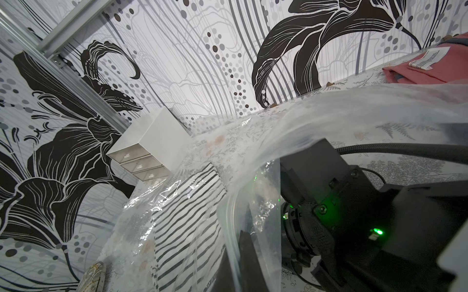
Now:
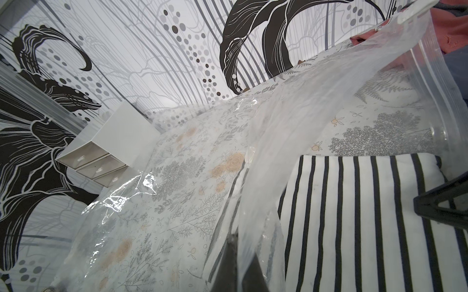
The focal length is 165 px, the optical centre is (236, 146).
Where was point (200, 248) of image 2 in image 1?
hidden
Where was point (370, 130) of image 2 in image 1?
[394, 166]
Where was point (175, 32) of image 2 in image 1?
[215, 51]
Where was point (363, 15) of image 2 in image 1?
[398, 44]
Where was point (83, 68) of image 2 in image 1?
[133, 76]
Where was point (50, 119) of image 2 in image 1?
[100, 117]
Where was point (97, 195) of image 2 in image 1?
[133, 186]
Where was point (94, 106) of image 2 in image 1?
[137, 108]
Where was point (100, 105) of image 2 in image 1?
[142, 108]
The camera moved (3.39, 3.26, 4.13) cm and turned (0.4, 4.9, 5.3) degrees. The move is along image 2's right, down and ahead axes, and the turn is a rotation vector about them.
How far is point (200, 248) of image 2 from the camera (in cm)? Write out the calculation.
In image 1: hidden, so can't triangulate
Estimated depth ~ 26.3 cm
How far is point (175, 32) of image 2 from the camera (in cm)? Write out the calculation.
In image 1: (215, 51)
Lens distortion: small, but non-square pixels can throw off triangulation
Estimated depth ~ 42.8 cm
